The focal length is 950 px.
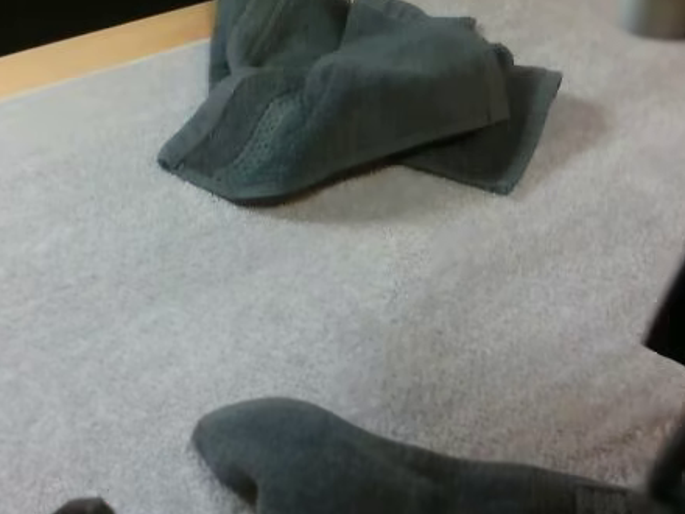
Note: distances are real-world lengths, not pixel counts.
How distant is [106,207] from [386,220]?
0.178 meters

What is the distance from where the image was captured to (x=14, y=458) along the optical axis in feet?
1.541

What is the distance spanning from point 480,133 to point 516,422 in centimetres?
23.7

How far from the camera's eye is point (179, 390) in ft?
1.649

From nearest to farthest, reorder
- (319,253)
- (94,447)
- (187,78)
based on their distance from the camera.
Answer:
(94,447)
(319,253)
(187,78)

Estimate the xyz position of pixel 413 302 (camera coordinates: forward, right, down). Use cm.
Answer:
(55.1, 4.1, 2.7)

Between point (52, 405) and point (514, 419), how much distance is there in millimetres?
242

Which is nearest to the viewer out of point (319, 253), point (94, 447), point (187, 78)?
point (94, 447)

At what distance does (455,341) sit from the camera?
20.88 inches

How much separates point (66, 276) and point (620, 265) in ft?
1.090

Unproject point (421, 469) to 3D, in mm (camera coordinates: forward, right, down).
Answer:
(459, 39, 104)

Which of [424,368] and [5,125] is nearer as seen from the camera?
[424,368]

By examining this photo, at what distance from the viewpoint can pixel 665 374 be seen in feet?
1.687

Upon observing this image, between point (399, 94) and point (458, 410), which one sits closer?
point (458, 410)

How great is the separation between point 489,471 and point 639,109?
13.63 inches

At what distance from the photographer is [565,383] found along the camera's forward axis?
509 mm

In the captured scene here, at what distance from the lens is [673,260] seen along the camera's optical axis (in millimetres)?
581

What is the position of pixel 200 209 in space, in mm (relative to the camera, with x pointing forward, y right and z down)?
(608, -91, -30)

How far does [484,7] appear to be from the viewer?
31.50 inches

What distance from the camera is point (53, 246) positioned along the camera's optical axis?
58.1 cm

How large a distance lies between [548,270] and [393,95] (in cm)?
14.8

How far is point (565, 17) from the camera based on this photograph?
790mm

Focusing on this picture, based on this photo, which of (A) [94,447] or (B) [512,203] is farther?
(B) [512,203]
